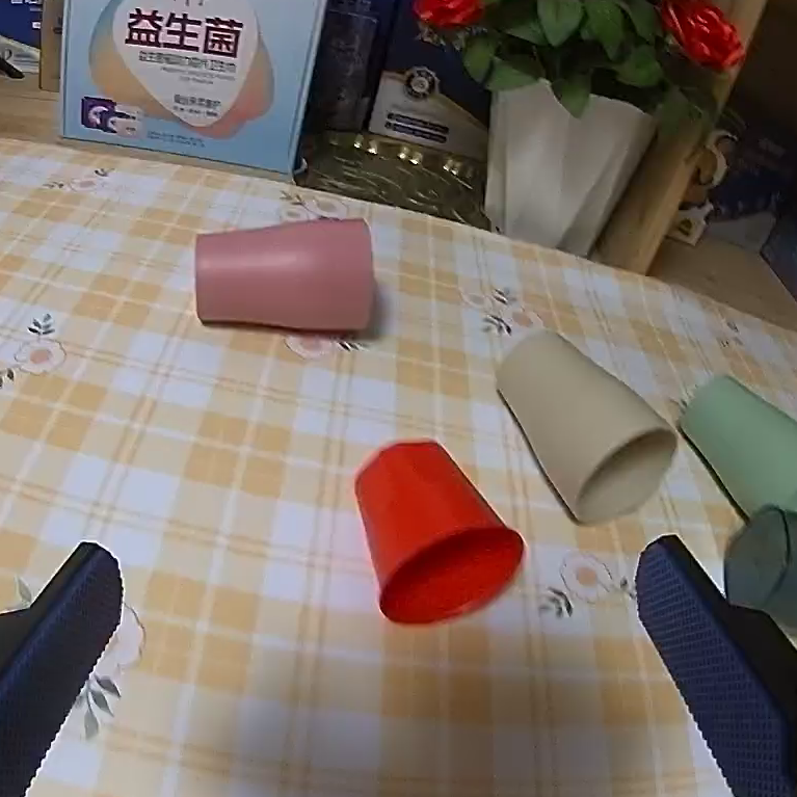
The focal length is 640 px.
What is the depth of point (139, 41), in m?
0.559
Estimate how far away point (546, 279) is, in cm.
55.1
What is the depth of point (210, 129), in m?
0.623
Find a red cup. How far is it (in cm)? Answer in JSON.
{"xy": [432, 532], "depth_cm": 24.1}
